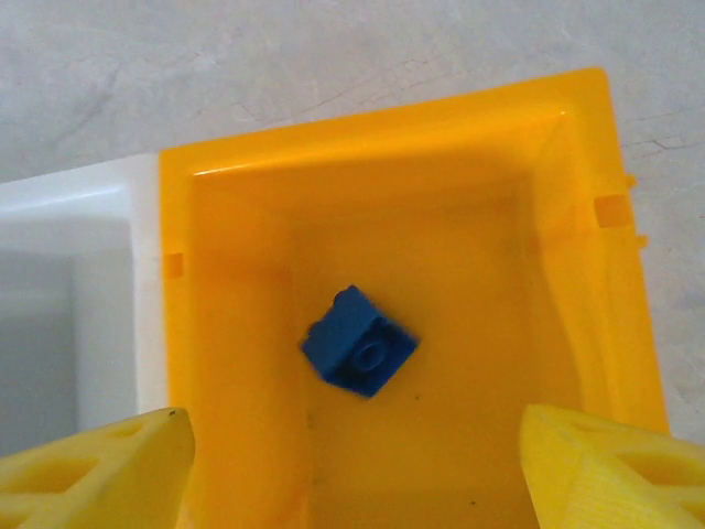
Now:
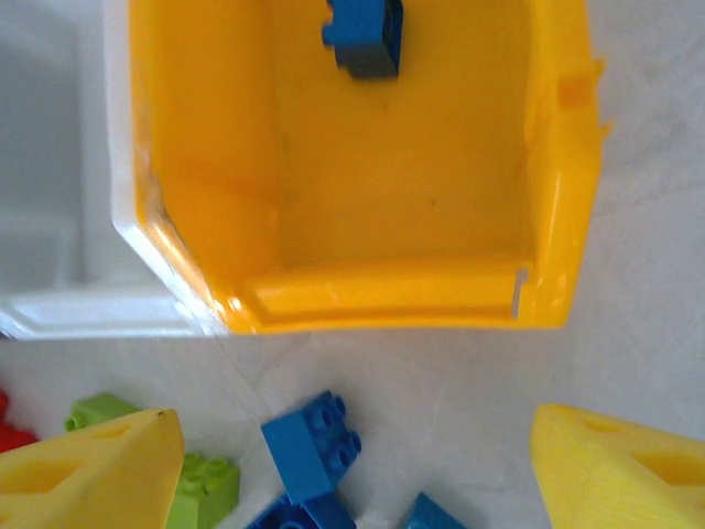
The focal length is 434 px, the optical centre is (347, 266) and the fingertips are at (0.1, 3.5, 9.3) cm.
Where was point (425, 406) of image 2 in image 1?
out of view
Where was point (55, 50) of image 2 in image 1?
[50, 295]
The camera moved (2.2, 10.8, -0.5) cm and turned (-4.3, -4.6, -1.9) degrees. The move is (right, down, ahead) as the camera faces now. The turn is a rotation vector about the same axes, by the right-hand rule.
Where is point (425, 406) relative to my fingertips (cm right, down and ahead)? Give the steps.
Match in image 1: out of view, so can't triangulate
Estimated depth ≈ 17.9 cm
Right of the camera = (x − centre x) × depth ÷ focal length = (425 − 347) × 17.9 ÷ 434 = 3.2 cm
Down from the camera = (y − centre y) × depth ÷ focal length = (406 − 266) × 17.9 ÷ 434 = 5.8 cm
From the fingertips = (right, down, depth) − fingertips = (3.2, 5.8, 17.9) − (0.1, 3.5, 9.3) = (3.1, 2.3, 8.6) cm
Is that point where the fingertips would close? no
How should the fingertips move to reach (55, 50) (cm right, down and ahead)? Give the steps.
Match in image 1: (50, 295)
Lens distortion: small
Corrected for the turn = (50, 295) rotated by (4.3, 4.6, 1.9) degrees = (99, 253)
Parallax in y = 253 − 50 = 203 px
Pixels from centre = 253 − 266 = -13 px
Depth = (focal length × move down − pixels from centre × move ahead) ÷ parallax = (434 × 10.8 − (-13) × (-0.5)) ÷ 203 = (4687.2 − 6.5) ÷ 203 = 4680.7 ÷ 203 = 23.1 cm
Right of the camera ≈ -15.7 cm
Down from the camera ≈ -11.6 cm
From the fingertips = (right, down, depth) − fingertips = (-15.7, -11.6, 23.1) − (0.1, 3.5, 9.3) = (-15.8, -15.1, 13.8) cm
Is that point where the fingertips would close? no
